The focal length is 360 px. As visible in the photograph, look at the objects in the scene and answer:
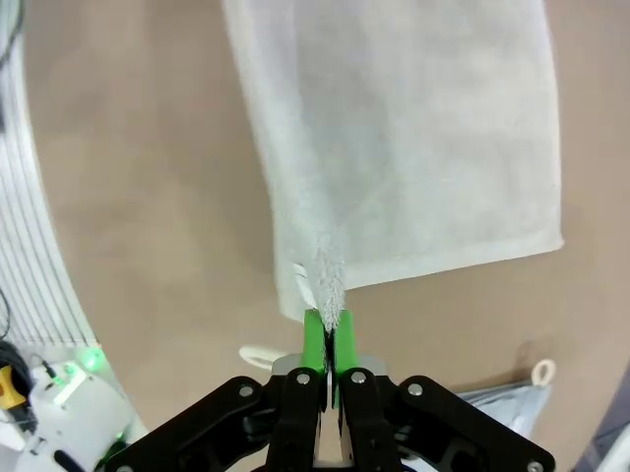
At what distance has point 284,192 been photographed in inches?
9.53

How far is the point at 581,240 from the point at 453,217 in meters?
0.130

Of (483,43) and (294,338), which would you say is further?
(294,338)

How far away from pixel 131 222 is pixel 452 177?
24.1 centimetres

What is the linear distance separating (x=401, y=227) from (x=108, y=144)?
0.743ft

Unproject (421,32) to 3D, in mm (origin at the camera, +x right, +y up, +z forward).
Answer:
(70, 138, 201)

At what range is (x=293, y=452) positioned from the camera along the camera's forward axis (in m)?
0.075

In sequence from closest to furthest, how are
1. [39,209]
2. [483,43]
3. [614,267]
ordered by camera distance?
[483,43]
[614,267]
[39,209]

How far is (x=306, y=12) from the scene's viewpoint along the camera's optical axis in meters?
0.199

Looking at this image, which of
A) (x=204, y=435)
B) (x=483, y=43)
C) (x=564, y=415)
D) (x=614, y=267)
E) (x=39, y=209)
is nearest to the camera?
(x=204, y=435)

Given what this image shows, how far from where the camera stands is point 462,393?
30.6cm

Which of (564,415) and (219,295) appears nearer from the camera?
(219,295)

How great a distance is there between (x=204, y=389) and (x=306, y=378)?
0.827ft

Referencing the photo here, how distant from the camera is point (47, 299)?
447mm

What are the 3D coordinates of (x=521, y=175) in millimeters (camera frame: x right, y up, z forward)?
(152, 49, 231)

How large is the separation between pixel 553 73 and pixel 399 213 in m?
0.164

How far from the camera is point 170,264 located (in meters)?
0.265

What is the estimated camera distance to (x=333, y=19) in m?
0.200

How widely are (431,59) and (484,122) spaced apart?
0.057 meters

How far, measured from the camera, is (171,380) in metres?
0.310

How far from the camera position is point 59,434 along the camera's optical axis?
0.368 m

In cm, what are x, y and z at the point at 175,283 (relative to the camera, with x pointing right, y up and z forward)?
(-11.2, -3.3, 27.0)

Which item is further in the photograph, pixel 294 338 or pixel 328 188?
pixel 294 338
